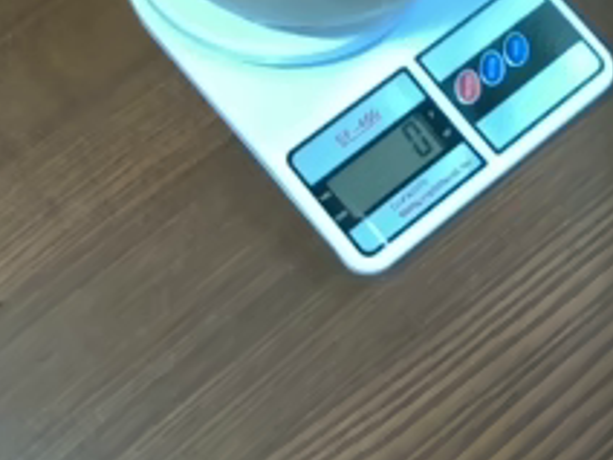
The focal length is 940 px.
Estimate the distance between the camera and the spot at pixel (27,79). Give it in m. Digits only.
0.423
How much distance separates the camera from the spot at pixel (576,79)? Give it in m. Digits only.
0.407
Measure how far the spot at pixel (27,79) and the spot at pixel (148,389) are from each other. Give it in m. Digits only.
0.152
